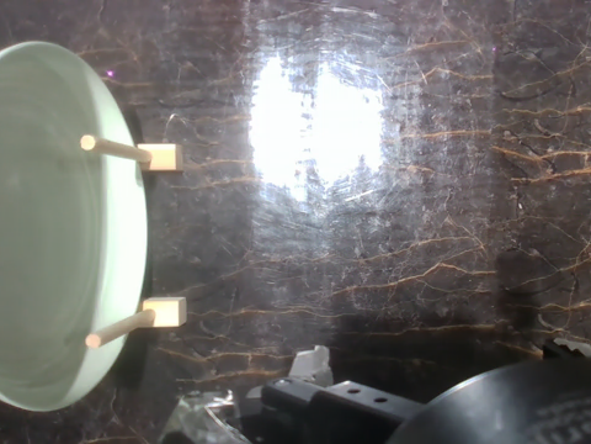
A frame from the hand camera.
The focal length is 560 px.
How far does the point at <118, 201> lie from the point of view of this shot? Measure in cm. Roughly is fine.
Roughly 41 cm

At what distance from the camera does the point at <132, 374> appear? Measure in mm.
Roughly 434 mm

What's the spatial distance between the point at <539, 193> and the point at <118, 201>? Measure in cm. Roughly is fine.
Roughly 31 cm

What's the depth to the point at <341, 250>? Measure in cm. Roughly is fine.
Roughly 42 cm

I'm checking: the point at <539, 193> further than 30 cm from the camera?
Yes

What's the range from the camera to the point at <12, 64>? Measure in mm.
Roughly 283 mm

